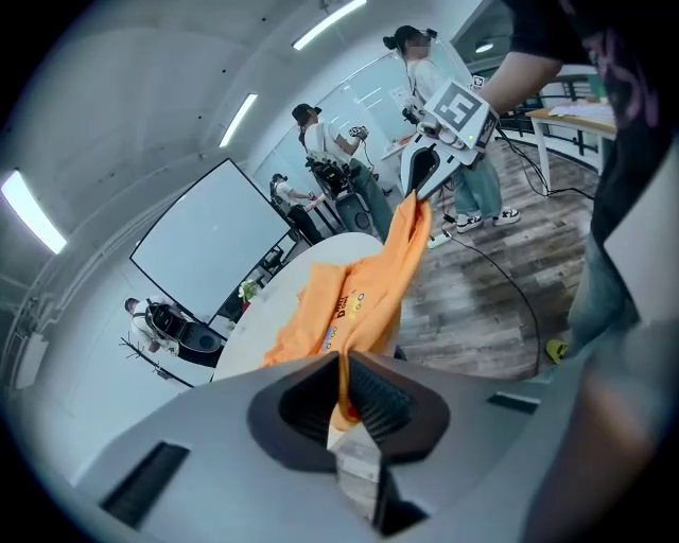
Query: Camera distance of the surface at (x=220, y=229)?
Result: Estimated at 1.119 metres.
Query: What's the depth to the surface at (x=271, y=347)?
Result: 0.463 metres.
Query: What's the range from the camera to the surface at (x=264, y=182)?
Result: About 3.731 metres from the camera.
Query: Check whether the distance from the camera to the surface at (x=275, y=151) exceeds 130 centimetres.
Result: yes
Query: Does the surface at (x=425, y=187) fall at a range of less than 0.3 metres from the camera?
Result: yes
